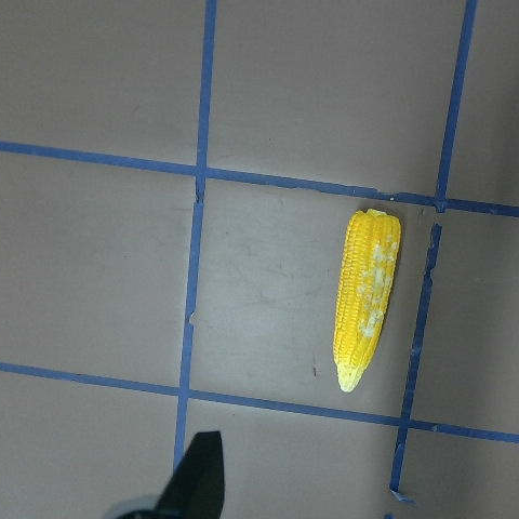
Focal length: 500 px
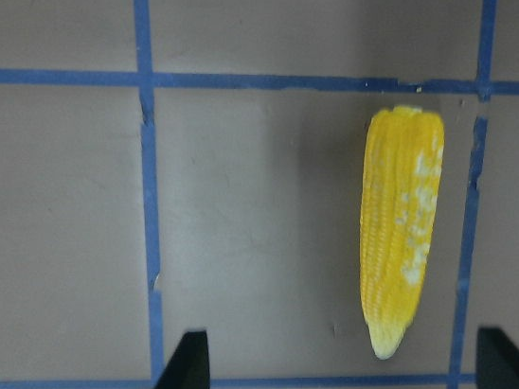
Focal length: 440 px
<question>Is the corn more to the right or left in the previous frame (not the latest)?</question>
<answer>right</answer>
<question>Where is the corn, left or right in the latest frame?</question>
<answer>right</answer>
